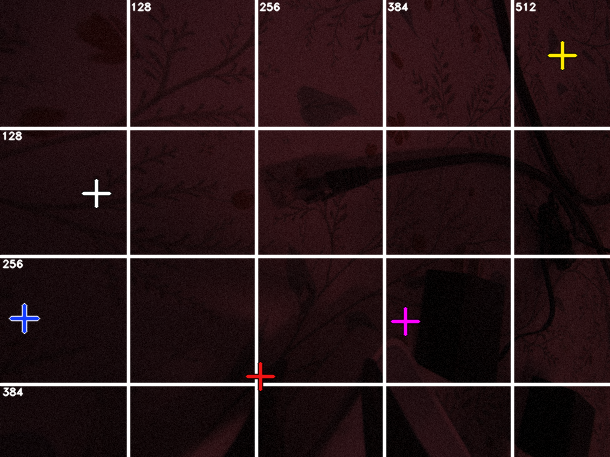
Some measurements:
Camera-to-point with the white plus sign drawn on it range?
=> Around 88 millimeters.
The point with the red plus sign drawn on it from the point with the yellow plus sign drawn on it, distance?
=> Around 354 millimeters.
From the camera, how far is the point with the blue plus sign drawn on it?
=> Around 80 millimeters.
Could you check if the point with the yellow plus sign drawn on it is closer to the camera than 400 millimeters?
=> Yes.
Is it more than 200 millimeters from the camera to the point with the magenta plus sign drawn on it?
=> No.
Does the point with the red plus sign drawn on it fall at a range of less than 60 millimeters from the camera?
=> No.
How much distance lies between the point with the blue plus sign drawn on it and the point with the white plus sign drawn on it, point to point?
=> Around 38 millimeters.
